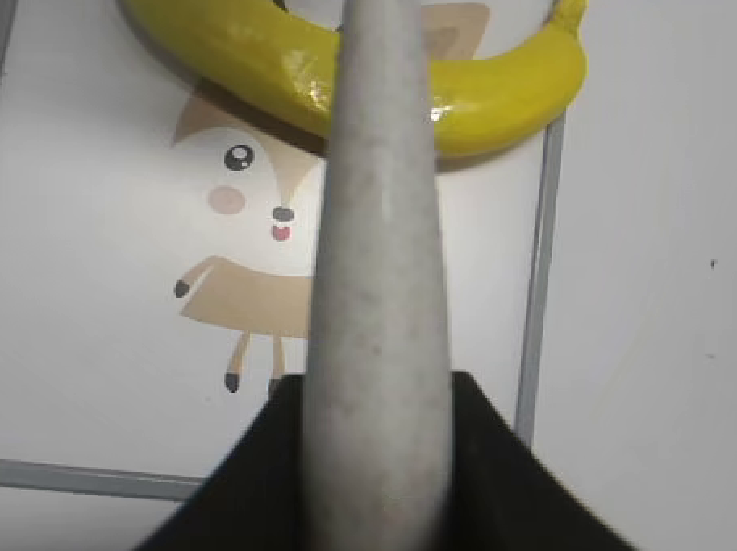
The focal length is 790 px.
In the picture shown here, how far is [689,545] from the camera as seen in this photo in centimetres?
30.9

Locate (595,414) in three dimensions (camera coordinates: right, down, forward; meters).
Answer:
(0.089, 0.055, 0.309)

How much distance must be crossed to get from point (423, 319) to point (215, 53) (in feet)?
0.658

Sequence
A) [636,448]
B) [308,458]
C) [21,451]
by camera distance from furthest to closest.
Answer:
[636,448] > [21,451] > [308,458]

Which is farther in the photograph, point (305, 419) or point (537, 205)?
point (537, 205)

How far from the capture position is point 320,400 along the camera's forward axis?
92mm

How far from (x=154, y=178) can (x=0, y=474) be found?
4.44 inches

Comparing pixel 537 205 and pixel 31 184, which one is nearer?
pixel 31 184

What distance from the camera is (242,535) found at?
0.253 ft

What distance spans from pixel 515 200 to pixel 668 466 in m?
0.121

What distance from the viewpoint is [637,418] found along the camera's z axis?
31.2 centimetres

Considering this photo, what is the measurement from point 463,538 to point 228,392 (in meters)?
0.205

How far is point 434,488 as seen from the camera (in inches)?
3.52

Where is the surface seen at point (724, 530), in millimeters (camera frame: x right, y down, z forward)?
(141, 101, 312)

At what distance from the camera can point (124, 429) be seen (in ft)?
0.906

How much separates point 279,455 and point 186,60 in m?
0.217

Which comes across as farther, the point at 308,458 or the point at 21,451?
the point at 21,451

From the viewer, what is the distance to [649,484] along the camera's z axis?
31.0cm

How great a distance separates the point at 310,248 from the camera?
0.294 meters

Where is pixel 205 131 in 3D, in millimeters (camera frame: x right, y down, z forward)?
(-60, -53, 293)

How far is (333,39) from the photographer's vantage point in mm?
274

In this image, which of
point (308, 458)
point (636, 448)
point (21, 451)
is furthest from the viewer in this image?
point (636, 448)

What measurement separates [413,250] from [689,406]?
0.256 meters
